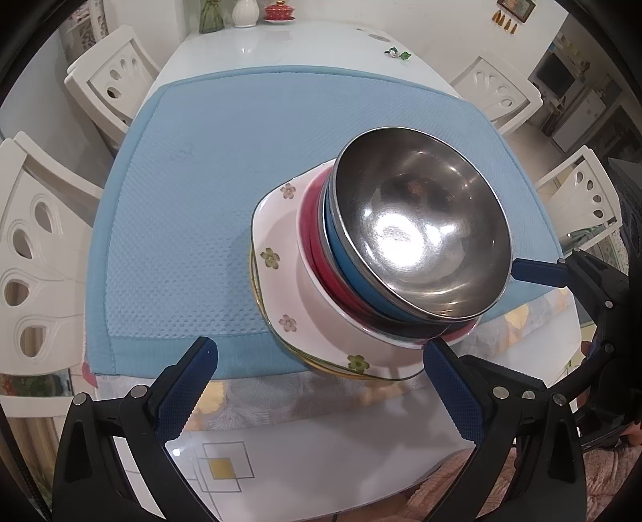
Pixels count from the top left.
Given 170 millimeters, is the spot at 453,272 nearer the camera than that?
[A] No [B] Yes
[B]
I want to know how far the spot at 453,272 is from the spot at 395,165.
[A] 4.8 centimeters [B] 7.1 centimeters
[B]
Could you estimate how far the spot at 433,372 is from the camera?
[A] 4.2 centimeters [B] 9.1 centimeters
[B]
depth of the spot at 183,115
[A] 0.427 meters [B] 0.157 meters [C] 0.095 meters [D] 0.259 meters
[D]
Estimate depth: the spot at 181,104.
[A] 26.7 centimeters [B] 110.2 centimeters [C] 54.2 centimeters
[A]
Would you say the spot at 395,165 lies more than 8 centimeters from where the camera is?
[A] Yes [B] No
[A]
